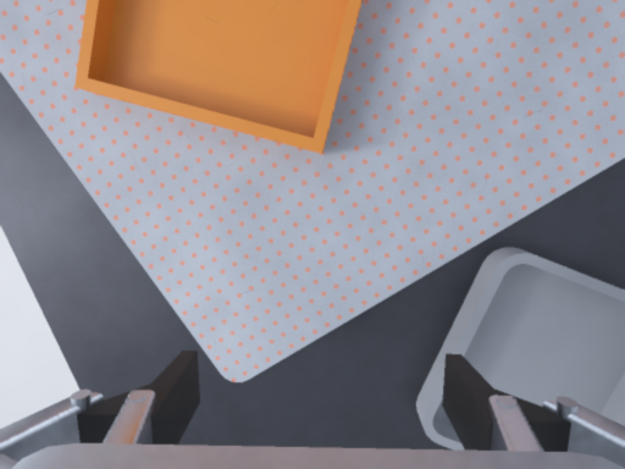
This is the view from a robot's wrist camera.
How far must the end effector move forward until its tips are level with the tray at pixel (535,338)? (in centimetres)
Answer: It's 7.7 cm.
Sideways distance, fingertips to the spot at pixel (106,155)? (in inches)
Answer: Close to 4.5 in to the left.
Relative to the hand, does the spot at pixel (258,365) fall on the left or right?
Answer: Left, as far as I can tell.
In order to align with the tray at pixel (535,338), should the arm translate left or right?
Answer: Confirmed: right.
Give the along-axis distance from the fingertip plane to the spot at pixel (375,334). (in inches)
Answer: 3.2 in or so.
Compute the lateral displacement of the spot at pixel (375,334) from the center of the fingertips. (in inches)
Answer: Probably 1.2 in to the right.
